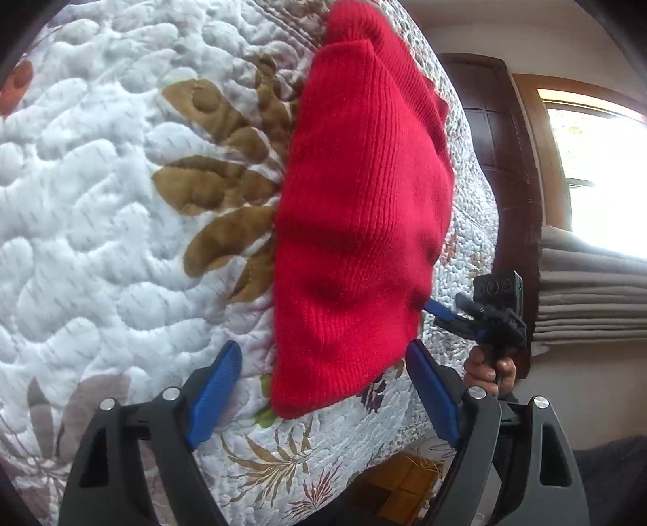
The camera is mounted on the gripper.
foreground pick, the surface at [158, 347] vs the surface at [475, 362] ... The surface at [158, 347].
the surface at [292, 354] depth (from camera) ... 13cm.
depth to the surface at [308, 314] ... 12cm.
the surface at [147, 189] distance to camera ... 8cm.
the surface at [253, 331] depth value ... 13cm.
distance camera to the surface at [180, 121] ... 8cm.
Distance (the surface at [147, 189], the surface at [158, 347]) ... 7cm.
